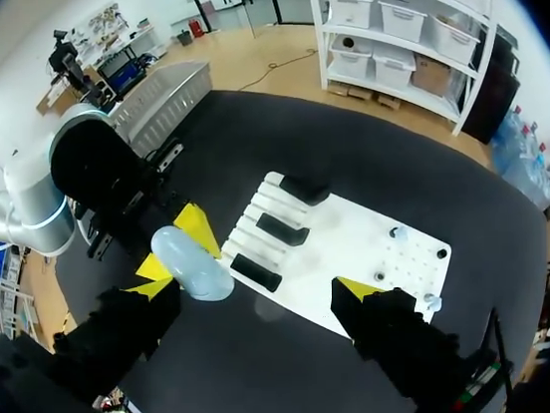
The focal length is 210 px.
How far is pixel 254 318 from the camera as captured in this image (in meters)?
0.236

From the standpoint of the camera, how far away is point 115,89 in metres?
2.261

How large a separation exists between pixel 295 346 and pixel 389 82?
161.9 cm

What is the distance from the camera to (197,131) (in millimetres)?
403

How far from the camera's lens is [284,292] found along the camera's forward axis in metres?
0.239

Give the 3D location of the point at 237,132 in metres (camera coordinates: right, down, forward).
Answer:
(-0.069, -0.140, 0.376)

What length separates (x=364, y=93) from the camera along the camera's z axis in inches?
53.54

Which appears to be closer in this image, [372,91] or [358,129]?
[358,129]

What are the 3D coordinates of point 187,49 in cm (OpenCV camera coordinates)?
(-149.5, -278.9, 271.9)

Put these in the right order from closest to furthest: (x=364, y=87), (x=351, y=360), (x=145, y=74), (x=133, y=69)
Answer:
(x=351, y=360) → (x=364, y=87) → (x=133, y=69) → (x=145, y=74)

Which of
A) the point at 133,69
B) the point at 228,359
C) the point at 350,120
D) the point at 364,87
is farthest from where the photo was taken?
the point at 133,69

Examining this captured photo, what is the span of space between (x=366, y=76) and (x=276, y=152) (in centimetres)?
143.5

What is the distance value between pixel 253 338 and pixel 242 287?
0.069 m

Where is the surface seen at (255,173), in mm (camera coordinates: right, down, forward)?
(-30, -52, 326)

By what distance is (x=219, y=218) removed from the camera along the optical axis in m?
0.304

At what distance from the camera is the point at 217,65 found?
6.829 ft

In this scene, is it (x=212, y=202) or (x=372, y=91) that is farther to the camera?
(x=372, y=91)

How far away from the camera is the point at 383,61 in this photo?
1.018m

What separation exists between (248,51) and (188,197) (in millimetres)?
2626

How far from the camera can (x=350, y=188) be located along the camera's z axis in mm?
286

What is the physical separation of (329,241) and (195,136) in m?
0.329

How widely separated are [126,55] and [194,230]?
4.197 m

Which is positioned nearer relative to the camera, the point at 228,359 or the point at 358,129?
the point at 228,359
